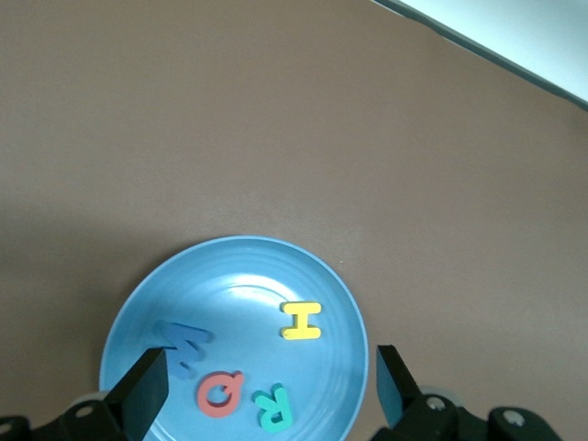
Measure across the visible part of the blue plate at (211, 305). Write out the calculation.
Real span ~ 19.1 cm
Edge pixels: (107, 338), (366, 338)
Span in pixels = 366 - 107 = 259 px
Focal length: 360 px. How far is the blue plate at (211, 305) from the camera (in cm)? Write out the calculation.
Depth = focal length * real span / span in pixels = 360 * 19.1 / 259 = 26.5 cm
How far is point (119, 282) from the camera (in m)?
0.265
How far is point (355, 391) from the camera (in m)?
0.286
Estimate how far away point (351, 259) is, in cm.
31.5
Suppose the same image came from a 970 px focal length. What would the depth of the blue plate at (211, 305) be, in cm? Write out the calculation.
Depth = focal length * real span / span in pixels = 970 * 19.1 / 259 = 71.5 cm
